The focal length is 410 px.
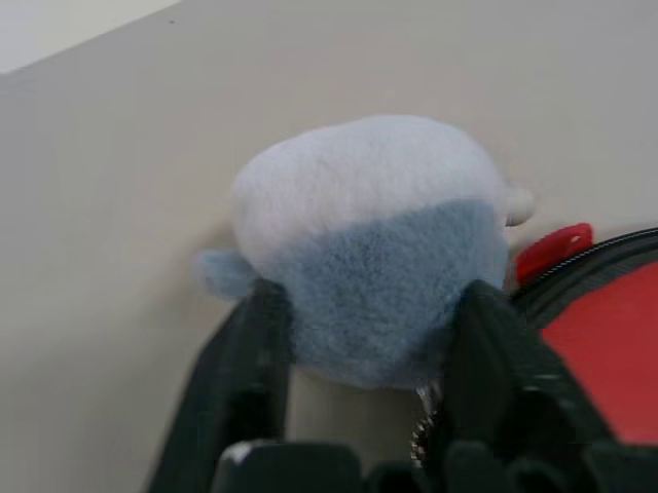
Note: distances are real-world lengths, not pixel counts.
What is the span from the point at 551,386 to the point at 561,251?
0.243 ft

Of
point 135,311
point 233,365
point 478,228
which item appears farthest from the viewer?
point 135,311

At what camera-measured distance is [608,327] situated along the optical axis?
11.5 centimetres

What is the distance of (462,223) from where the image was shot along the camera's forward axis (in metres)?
0.090

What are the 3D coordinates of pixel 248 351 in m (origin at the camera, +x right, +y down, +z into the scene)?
(-0.014, 0.018, 0.071)

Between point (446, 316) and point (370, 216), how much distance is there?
0.089 ft

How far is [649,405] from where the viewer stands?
0.352 feet

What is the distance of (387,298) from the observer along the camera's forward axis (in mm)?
86

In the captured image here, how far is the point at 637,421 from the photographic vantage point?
0.106 metres

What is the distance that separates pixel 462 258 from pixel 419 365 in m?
0.026

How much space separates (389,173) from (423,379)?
1.90 inches

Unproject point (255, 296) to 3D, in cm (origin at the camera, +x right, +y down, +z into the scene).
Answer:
(-1.5, 1.0, 8.3)

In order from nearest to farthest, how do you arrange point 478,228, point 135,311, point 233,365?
point 233,365, point 478,228, point 135,311

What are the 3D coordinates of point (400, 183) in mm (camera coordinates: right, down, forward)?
(16, -14, 89)

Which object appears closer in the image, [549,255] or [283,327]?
[283,327]

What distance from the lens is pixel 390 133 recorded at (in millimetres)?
100

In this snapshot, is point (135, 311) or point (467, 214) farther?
point (135, 311)

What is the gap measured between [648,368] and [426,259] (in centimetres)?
7.9

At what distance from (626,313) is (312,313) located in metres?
0.094

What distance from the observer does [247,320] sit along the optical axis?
0.244ft

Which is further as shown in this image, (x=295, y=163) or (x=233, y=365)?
(x=295, y=163)

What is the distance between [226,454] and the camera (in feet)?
0.198

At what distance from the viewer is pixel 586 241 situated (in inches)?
5.01
